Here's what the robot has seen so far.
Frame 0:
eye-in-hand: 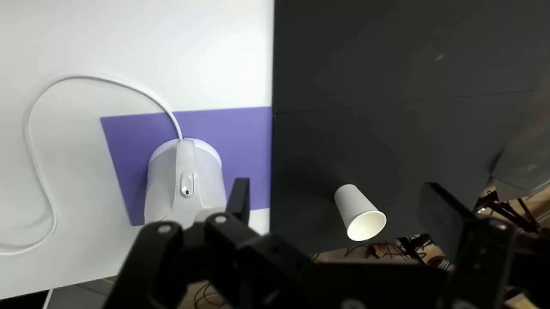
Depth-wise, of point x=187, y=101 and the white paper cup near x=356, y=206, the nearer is point x=187, y=101.
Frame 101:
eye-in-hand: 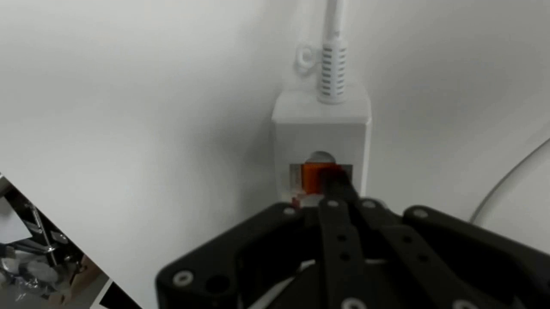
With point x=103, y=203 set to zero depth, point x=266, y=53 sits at -9 centimetres.
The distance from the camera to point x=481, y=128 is 18 centimetres.
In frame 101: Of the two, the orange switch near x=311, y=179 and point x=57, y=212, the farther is point x=57, y=212.
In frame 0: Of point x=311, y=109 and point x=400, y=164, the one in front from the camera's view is point x=311, y=109.
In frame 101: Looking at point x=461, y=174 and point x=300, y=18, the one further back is point x=461, y=174.
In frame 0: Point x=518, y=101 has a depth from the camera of 74 centimetres.
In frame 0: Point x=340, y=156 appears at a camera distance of 70 centimetres.
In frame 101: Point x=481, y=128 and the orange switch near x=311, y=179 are 10 centimetres apart.
